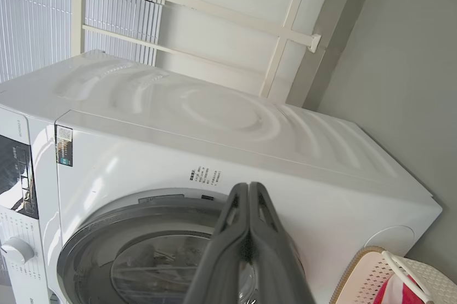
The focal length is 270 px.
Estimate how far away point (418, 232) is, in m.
0.518
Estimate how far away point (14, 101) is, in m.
0.391
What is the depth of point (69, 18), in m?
1.198
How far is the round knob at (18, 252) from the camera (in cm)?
49.3
